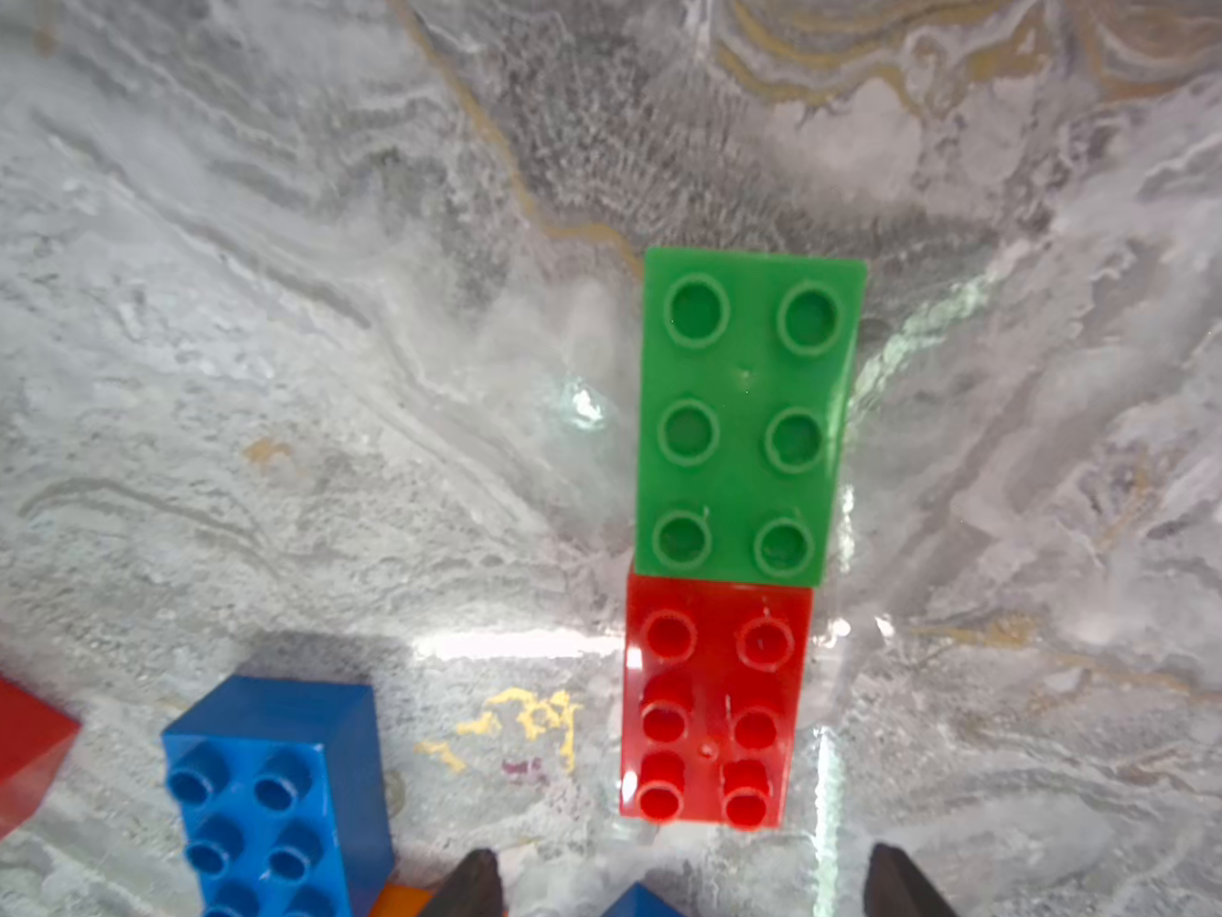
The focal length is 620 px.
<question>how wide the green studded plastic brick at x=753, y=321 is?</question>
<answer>~0.030 m</answer>
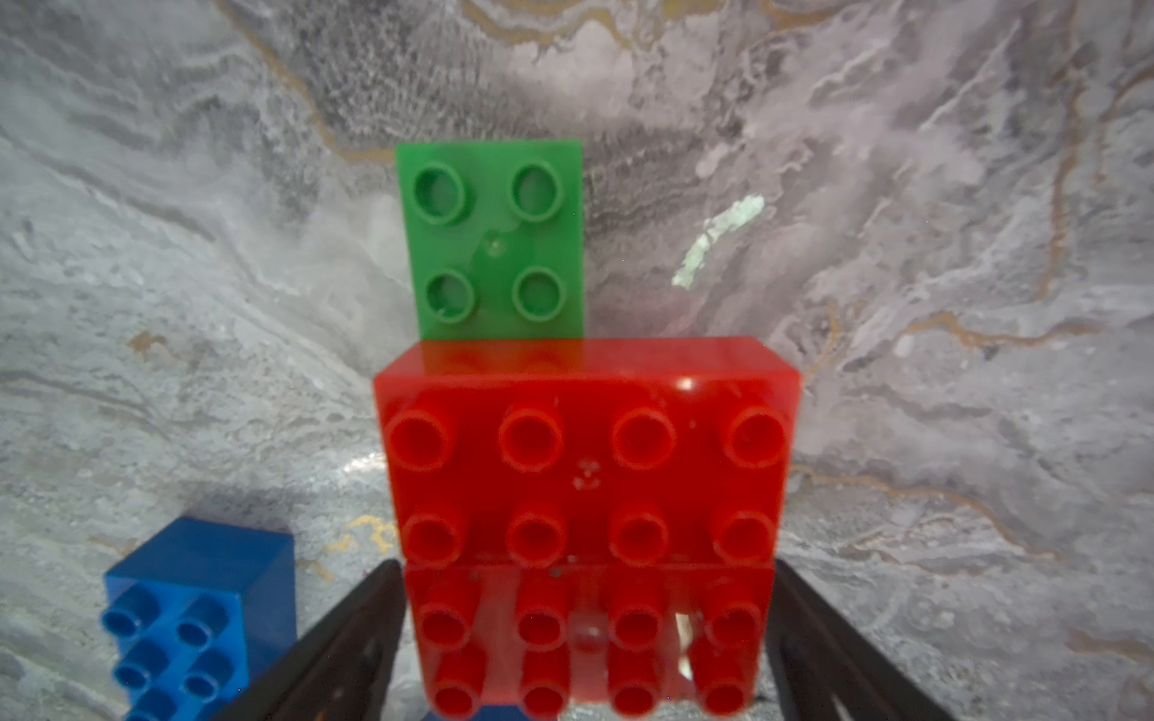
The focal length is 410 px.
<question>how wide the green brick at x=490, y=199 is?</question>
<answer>~0.031 m</answer>
